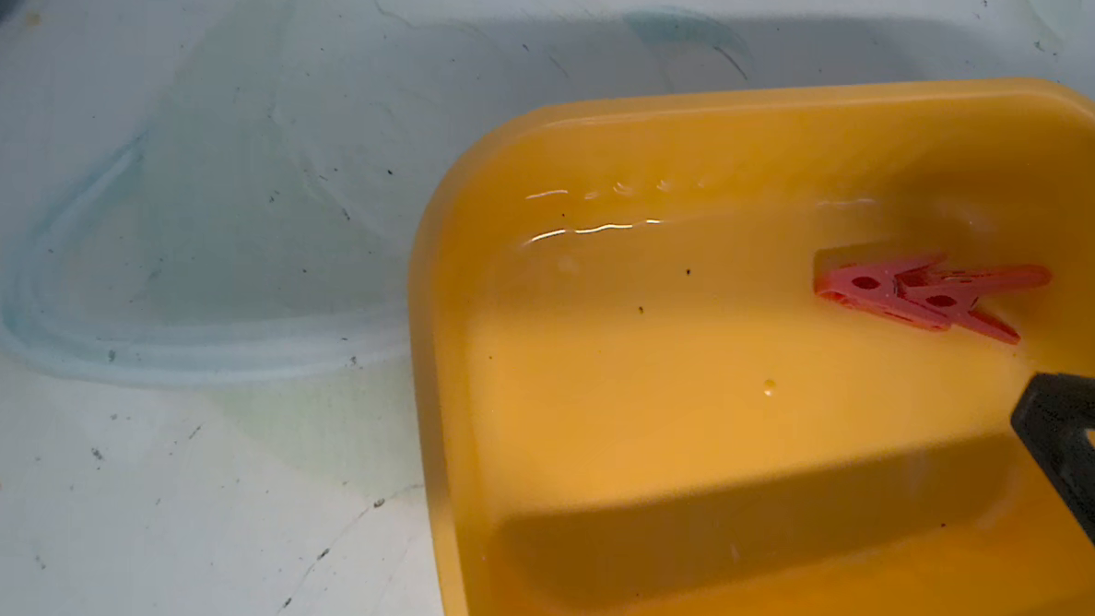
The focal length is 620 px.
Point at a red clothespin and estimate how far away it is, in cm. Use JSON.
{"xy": [906, 290], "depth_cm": 23.8}
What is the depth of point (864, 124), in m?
0.196
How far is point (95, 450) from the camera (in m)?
0.193
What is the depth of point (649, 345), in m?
0.225
